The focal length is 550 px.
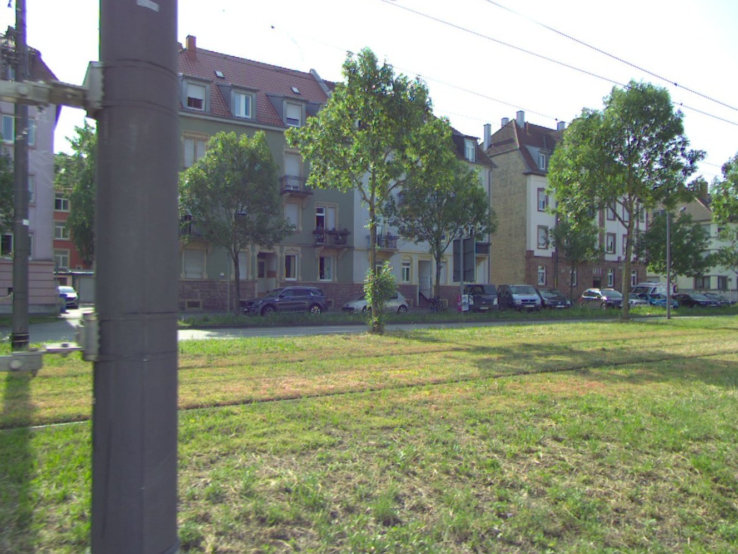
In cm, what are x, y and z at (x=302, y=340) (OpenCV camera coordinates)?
(-154, 139, 1247)

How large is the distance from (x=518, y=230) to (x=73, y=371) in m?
49.9

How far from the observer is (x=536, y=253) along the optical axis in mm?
53558

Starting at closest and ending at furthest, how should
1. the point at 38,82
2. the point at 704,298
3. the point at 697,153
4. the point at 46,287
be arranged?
1. the point at 38,82
2. the point at 697,153
3. the point at 46,287
4. the point at 704,298

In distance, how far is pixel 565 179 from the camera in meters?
27.4

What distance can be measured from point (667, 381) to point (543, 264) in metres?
47.9

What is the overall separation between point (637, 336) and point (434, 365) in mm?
8194

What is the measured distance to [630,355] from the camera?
36.1ft

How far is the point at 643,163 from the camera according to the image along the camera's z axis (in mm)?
26403

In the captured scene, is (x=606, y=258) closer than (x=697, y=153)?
No

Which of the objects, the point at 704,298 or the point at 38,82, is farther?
the point at 704,298

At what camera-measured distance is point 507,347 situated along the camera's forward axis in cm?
1165

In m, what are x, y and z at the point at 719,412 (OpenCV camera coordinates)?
(3.62, 1.36, 6.04)

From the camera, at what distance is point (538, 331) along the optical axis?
15951 mm

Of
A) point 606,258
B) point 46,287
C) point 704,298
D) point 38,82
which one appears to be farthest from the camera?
point 606,258

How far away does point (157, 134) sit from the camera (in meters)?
1.98

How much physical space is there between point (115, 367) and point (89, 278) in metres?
6.92

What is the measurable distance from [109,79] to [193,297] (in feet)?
111

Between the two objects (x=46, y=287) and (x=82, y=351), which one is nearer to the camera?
(x=82, y=351)

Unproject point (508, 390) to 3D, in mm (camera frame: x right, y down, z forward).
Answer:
(1705, 1341, 6946)

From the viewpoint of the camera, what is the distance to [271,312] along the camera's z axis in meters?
25.3

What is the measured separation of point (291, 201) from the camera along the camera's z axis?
38.6 meters

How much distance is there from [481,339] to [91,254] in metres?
12.2
